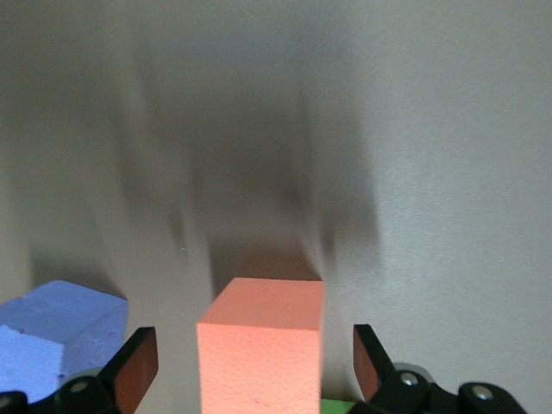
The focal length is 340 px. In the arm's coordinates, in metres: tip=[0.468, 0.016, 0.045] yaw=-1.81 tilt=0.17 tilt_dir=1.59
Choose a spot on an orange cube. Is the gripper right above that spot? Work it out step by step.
Orange cube: pixel (258, 353)
Where the gripper would land: (255, 329)
Offset right in the picture ≈ 0.002 m
Offset up in the picture ≈ -0.009 m
Picture right, in the arm's axes = (cos(yaw), sin(yaw)) = (cos(-1.81), sin(-1.81)) = (-0.237, -0.972)
Picture up, in the arm's axes = (-sin(yaw), cos(yaw)) = (0.972, -0.237)
Move = offset right × picture right + offset up × picture up = 0.002 × (-0.237, -0.972) + (-0.009) × (0.972, -0.237) = (-0.009, 0.000) m
Goal = tip + move = (0.468, 0.016) + (-0.009, 0.000) = (0.459, 0.016) m
Length of the move = √((-0.009)² + 0.000²) = 0.009 m
Lined up (within 0.02 m)? 0.009 < 0.02, so yes
